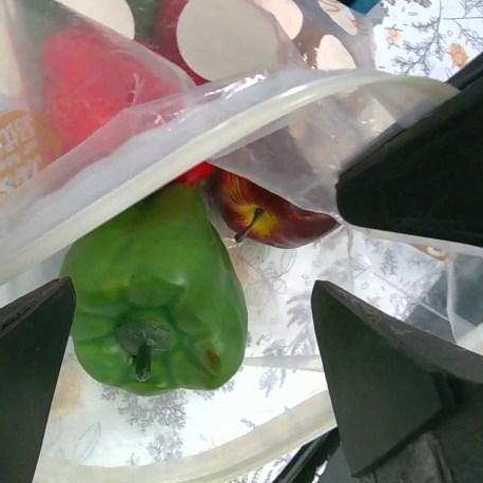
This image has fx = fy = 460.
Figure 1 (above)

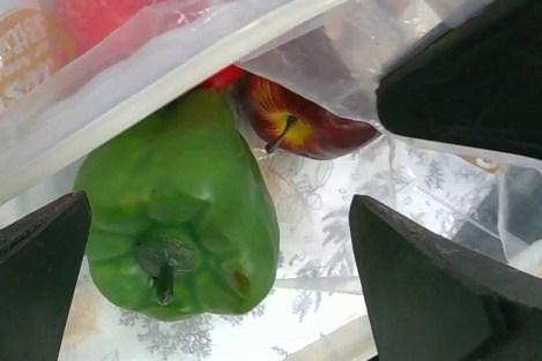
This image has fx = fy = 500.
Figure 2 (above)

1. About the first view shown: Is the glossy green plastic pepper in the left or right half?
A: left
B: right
A
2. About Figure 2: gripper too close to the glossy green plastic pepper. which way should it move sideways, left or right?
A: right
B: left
A
